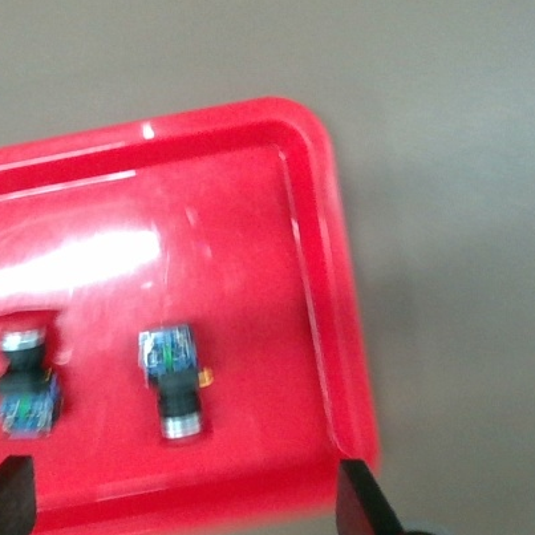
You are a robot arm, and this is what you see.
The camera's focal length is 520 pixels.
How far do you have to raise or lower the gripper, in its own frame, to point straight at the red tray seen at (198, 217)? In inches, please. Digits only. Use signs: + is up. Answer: 3.9
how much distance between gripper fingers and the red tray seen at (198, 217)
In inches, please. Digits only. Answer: 8.4
